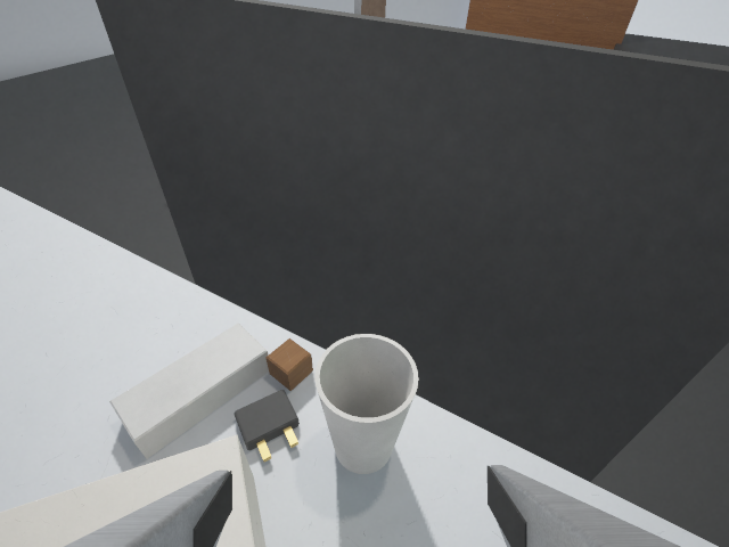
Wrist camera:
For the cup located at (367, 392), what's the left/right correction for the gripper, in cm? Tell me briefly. About 0.7 cm right, I think.
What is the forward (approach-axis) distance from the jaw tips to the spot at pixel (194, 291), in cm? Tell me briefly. 33.4 cm forward.
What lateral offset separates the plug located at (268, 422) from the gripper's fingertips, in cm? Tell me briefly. 7.2 cm left, approximately.
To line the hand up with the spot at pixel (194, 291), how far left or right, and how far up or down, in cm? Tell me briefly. 18.1 cm left and 3.7 cm up, then it's aligned.
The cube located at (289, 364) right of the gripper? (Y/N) N
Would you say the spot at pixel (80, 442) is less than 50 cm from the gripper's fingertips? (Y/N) Y
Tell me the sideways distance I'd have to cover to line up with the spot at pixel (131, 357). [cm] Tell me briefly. Roughly 21.3 cm left.
